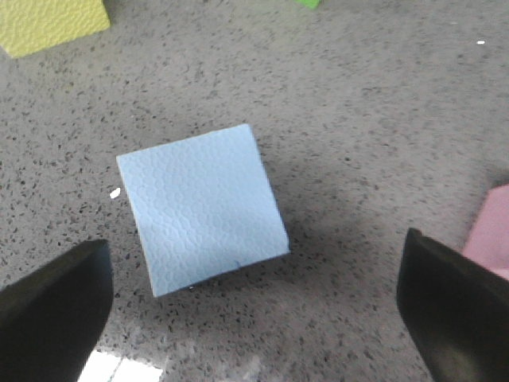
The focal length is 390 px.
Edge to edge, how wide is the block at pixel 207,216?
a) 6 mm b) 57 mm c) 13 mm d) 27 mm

b

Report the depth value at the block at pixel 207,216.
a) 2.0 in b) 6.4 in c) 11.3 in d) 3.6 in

b

